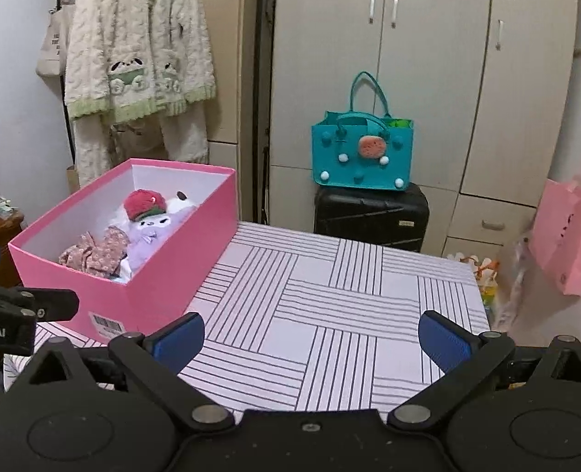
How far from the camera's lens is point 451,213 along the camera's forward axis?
1156mm

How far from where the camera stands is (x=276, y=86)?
1063 millimetres

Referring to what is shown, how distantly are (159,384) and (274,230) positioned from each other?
0.49 m

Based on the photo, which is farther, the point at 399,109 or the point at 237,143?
the point at 237,143

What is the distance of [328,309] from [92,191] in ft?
1.24

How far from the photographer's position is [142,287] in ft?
0.96

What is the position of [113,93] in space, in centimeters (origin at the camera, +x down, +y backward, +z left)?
(-41.2, -83.9, 52.1)

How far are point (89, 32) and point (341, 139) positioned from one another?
0.79 meters

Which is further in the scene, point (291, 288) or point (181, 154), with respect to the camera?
point (181, 154)

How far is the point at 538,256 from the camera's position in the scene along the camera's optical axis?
2.812 ft

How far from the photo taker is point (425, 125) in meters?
1.02

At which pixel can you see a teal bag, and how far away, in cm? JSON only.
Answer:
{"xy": [362, 154], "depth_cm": 92.9}

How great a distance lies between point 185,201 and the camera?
0.48 m

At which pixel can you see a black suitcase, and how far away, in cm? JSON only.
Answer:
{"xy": [371, 214], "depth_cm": 98.4}

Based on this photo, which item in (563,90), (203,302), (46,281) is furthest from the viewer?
(563,90)

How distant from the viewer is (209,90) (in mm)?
1103

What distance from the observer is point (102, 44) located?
0.73 m

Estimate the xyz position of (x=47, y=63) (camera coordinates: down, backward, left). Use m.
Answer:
(-0.696, -0.998, 0.999)

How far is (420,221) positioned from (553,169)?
1.961 feet
